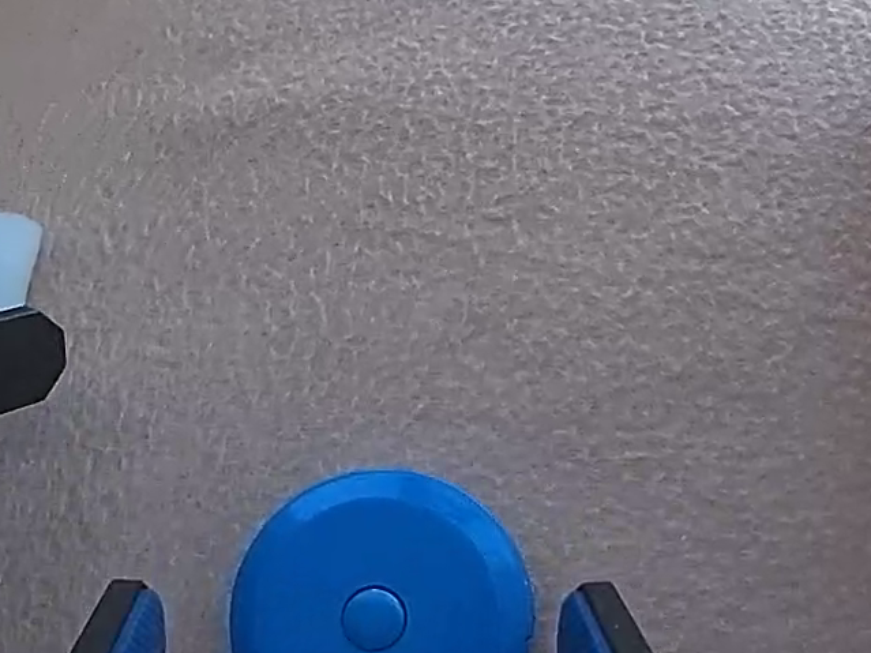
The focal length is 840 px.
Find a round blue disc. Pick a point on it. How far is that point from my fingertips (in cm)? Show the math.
Where the fingertips would meet: at (361, 614), depth ≈ 12.9 cm
Round blue disc: at (385, 595), depth ≈ 12.7 cm
Forward = object depth - fingertip depth = 12.7 - 12.9 = -0.2 cm
Right of the fingertips ≈ 0.4 cm
Down from the fingertips ≈ -0.4 cm
Total distance = sqrt(forward^2 + right^2 + down^2) = sqrt((-0.2)^2 + 0.4^2 + (-0.4)^2) = 0.6 cm
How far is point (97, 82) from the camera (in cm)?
20.1
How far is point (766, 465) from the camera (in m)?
0.135
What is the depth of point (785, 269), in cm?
14.5
